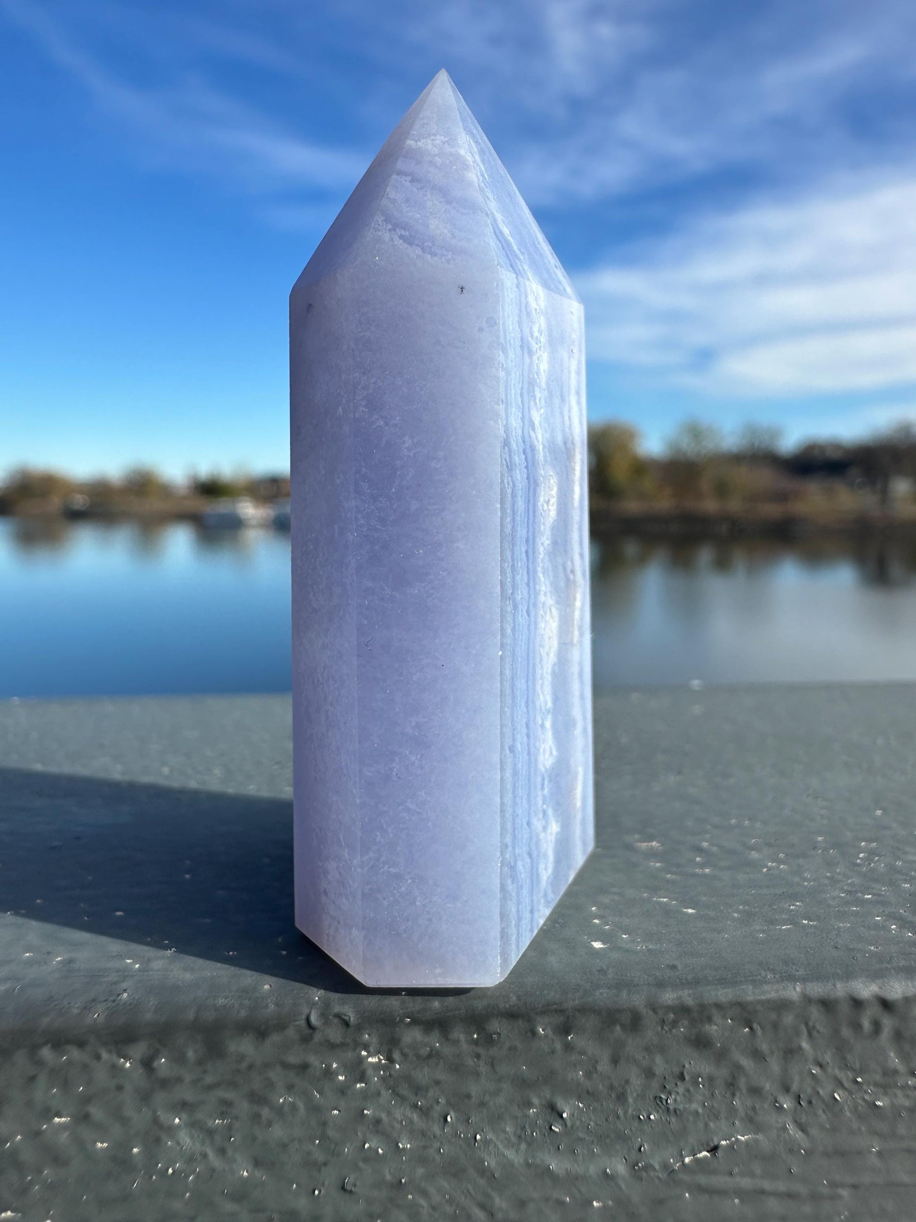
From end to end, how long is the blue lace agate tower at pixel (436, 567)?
about 8 centimetres

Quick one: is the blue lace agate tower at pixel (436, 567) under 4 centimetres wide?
yes

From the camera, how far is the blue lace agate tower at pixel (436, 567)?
about 12 centimetres

